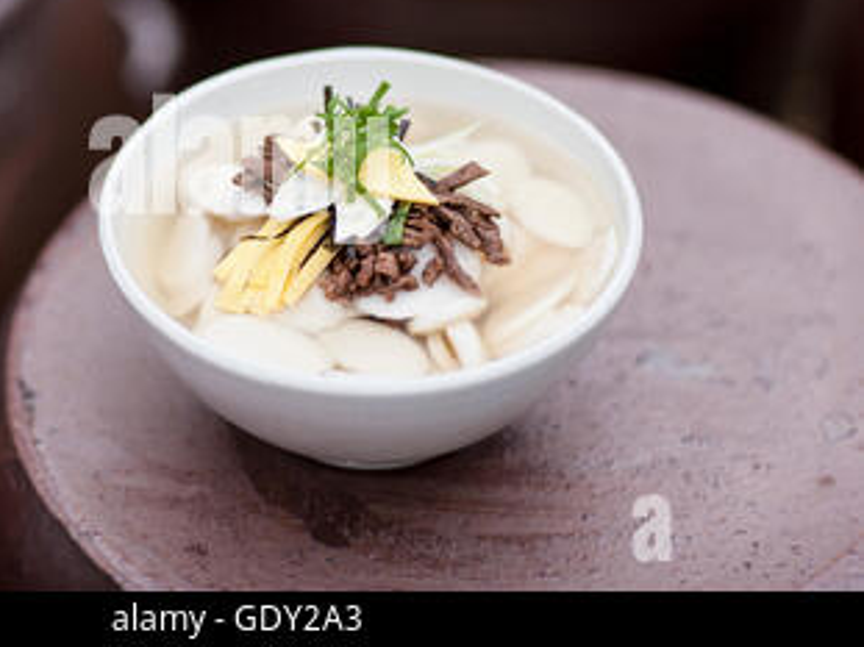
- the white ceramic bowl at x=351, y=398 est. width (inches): 6.2
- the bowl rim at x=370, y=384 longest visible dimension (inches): 6.3
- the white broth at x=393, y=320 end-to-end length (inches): 5.9
